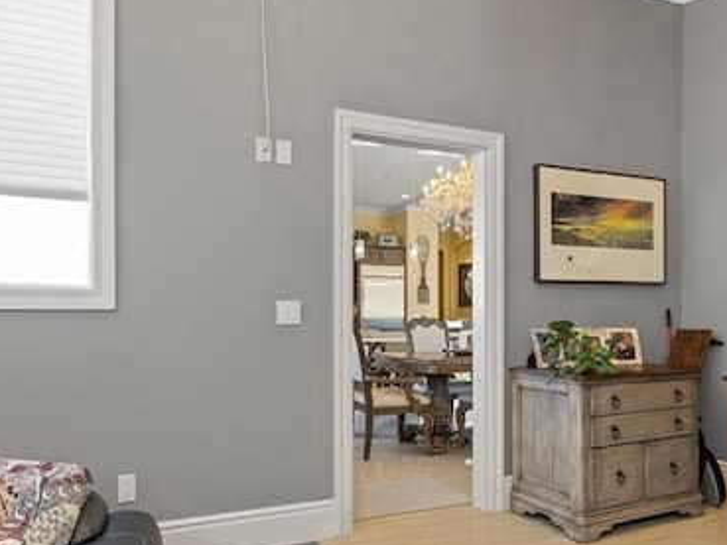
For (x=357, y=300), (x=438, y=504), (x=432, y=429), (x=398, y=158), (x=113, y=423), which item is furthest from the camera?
(x=357, y=300)

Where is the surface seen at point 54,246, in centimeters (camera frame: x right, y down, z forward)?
(-133, -10, 260)

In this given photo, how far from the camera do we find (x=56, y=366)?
2510mm

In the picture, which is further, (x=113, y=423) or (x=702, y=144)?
(x=702, y=144)

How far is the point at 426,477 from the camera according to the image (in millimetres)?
4029

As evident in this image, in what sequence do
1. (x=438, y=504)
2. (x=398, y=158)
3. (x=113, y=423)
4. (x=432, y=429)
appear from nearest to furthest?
(x=113, y=423) < (x=438, y=504) < (x=432, y=429) < (x=398, y=158)

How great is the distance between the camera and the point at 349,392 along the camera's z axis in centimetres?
302

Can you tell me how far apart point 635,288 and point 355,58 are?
229cm

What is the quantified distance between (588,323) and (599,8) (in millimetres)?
1968

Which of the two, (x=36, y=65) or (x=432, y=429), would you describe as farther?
(x=432, y=429)

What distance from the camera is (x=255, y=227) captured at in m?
2.88

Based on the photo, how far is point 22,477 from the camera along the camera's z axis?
1.76 meters

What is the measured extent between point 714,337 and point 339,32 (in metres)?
2.93

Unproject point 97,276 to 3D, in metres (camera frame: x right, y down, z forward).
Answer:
(-1.14, 0.02, 2.59)

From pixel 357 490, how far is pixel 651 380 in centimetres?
185

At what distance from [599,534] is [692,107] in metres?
2.86

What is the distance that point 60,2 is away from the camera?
104 inches

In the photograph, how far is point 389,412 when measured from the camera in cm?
462

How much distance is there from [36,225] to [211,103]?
94 centimetres

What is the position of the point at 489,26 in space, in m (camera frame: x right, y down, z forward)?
(0.72, -1.39, 3.50)

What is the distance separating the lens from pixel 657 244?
3.93m

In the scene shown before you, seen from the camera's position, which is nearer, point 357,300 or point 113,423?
point 113,423

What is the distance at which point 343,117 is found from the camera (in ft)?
10.1
